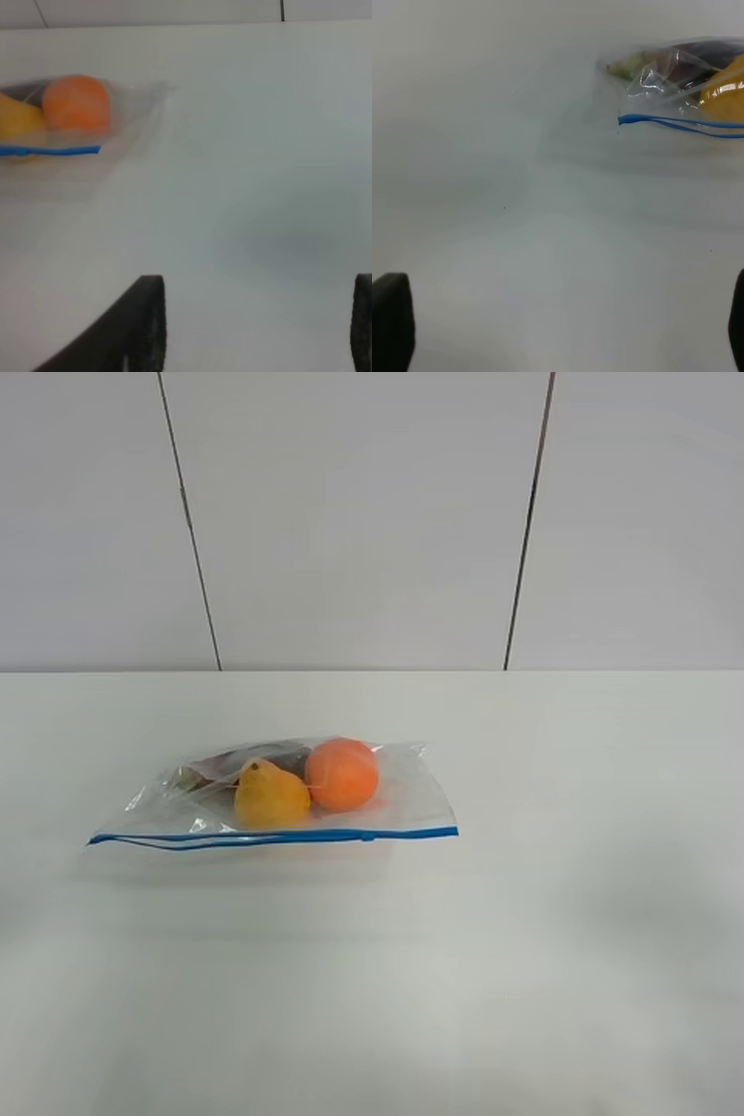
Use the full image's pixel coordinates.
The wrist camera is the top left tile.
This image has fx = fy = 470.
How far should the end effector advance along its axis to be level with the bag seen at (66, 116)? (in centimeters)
39.4

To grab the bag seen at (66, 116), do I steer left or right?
left

